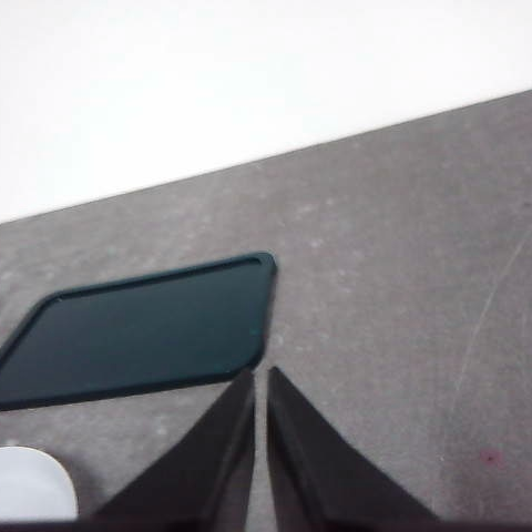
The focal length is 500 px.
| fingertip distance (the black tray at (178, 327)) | 0.315 metres |
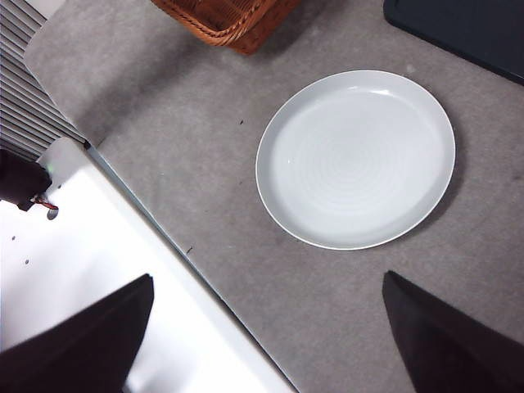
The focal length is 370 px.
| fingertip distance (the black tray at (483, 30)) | 0.363 metres |
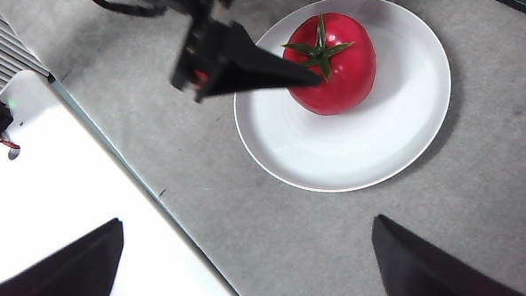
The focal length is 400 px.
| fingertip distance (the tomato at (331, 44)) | 0.220 metres |
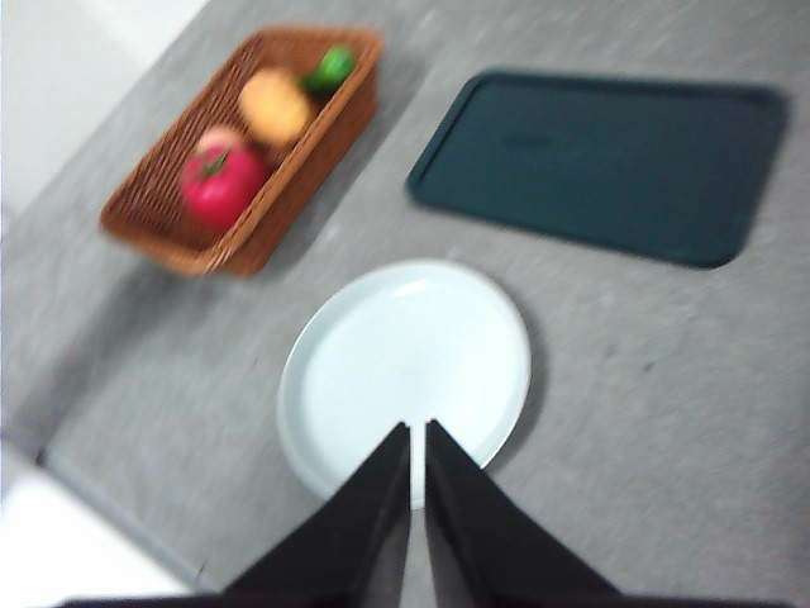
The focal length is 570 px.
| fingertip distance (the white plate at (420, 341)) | 0.298 metres |
